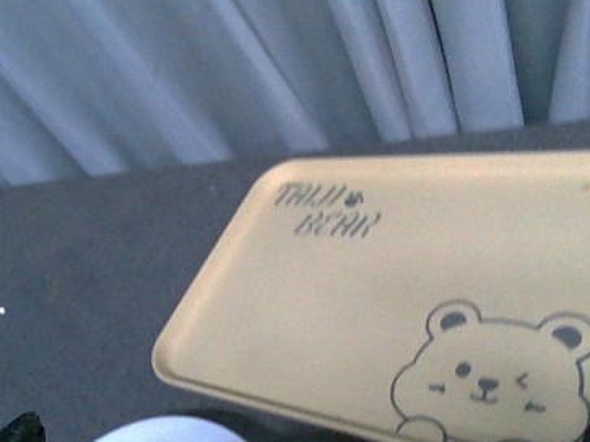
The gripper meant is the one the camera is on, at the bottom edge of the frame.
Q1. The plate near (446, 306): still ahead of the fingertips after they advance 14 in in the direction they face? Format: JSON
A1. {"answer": false}

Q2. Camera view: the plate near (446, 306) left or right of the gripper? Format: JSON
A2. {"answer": "right"}

